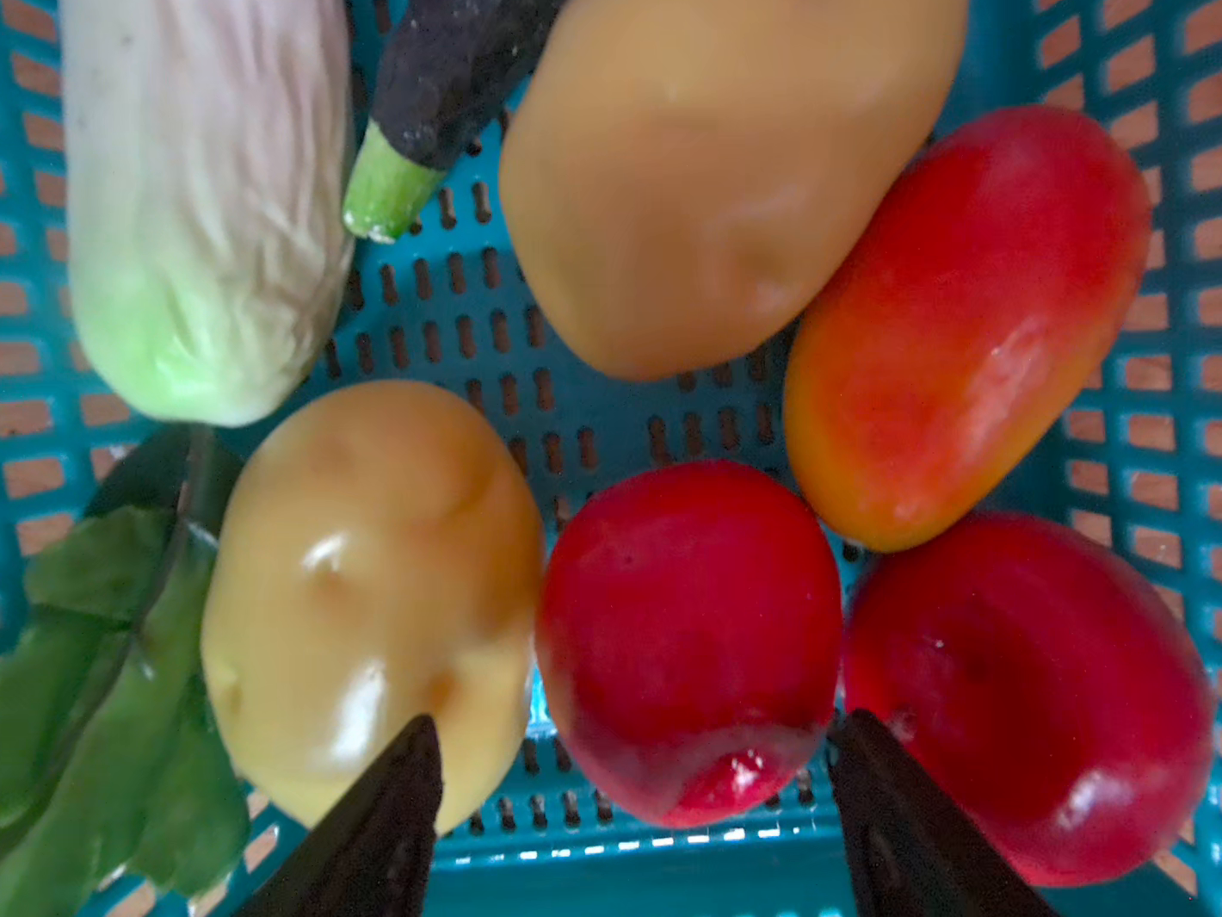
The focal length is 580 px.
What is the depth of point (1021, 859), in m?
0.094
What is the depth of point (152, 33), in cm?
9.8
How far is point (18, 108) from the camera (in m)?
0.112
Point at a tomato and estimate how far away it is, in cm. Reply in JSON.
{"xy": [687, 627], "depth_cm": 9.1}
